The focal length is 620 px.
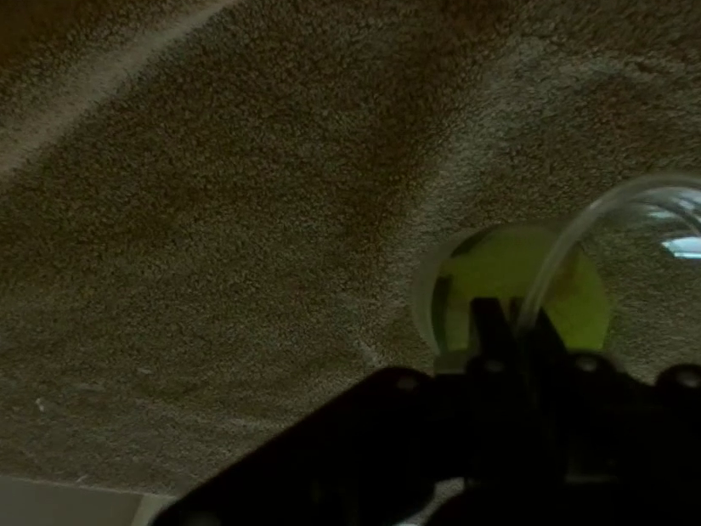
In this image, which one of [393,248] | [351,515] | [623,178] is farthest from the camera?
[393,248]

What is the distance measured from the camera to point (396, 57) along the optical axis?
29.7 cm

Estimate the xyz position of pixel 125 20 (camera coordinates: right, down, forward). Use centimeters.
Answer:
(-10.0, -10.9, 28.7)

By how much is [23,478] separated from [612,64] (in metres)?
0.582

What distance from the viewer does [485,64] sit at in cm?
29.3

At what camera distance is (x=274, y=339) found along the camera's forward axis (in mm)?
427

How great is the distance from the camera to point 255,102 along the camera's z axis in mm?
322

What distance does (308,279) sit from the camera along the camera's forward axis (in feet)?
1.279

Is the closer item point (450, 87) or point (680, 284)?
point (450, 87)

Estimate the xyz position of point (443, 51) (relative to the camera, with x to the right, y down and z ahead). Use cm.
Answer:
(4.4, -10.0, 29.2)

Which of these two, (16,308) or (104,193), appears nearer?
(104,193)

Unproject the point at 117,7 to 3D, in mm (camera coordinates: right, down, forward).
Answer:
(-102, -113, 284)

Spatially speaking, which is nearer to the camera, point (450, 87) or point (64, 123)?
point (450, 87)

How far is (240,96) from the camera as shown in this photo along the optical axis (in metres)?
0.321

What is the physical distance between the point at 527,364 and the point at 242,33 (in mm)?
230

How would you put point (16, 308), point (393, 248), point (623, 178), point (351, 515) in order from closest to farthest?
point (351, 515) < point (623, 178) < point (393, 248) < point (16, 308)

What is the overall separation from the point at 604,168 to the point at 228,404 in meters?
0.316

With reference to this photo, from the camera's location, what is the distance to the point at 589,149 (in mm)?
315

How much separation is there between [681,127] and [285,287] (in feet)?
0.792

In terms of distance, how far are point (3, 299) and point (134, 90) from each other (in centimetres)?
19.7

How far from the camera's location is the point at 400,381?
120mm

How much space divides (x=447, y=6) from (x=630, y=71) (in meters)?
0.093

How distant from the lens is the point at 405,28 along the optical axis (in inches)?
11.35
